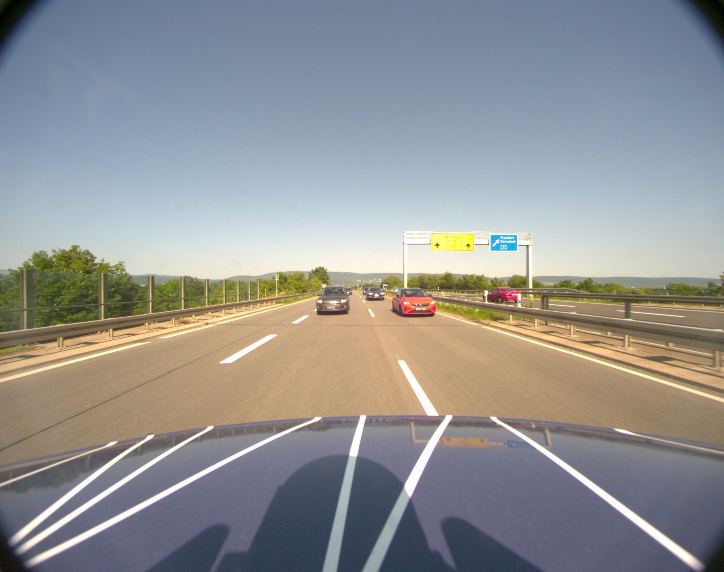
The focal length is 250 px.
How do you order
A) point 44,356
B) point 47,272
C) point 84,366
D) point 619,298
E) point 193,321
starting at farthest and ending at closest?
point 47,272 > point 619,298 > point 193,321 > point 44,356 > point 84,366

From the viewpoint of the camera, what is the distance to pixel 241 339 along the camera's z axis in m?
8.44

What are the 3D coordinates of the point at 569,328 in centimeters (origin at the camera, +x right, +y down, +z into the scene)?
(505, 98, 623)

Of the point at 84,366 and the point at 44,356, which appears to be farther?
the point at 44,356

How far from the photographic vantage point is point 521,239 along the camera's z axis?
3076 cm

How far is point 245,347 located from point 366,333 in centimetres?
389

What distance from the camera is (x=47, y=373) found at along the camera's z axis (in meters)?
5.35

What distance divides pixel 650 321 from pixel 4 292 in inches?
2104

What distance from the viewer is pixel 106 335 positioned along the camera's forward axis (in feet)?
25.0

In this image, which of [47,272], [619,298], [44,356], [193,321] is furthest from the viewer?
[47,272]

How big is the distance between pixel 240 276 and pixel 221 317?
18.9m

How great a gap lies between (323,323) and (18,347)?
836cm

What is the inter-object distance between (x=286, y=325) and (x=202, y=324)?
13.3ft

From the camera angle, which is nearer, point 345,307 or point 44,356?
point 44,356

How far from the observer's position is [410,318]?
1250 centimetres

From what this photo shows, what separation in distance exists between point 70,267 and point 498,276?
59395 millimetres

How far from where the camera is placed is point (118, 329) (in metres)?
7.82

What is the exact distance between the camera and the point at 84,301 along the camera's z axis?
75.5 ft

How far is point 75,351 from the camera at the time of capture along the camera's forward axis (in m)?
6.94

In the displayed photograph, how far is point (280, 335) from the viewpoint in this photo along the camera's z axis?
29.6 ft

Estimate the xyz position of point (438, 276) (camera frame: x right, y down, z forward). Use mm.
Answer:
(20876, -3515, 70284)

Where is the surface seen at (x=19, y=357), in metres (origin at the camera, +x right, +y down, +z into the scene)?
(-8.30, 1.65, 6.14)

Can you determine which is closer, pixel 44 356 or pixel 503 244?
pixel 44 356
